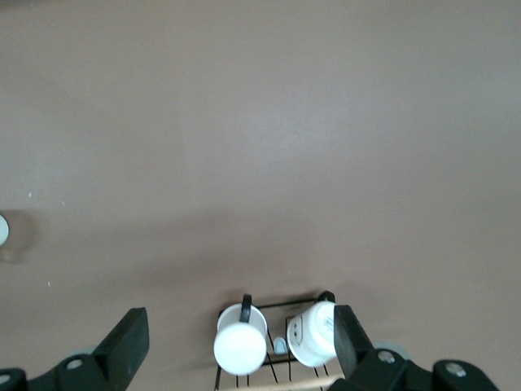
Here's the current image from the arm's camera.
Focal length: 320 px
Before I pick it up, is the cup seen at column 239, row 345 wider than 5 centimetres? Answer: Yep.
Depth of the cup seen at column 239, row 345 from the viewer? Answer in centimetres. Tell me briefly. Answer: In camera coordinates, the cup seen at column 239, row 345 has a depth of 51.0 centimetres.
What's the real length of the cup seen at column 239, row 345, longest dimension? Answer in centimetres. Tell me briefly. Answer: The longest measurement of the cup seen at column 239, row 345 is around 11.8 centimetres.
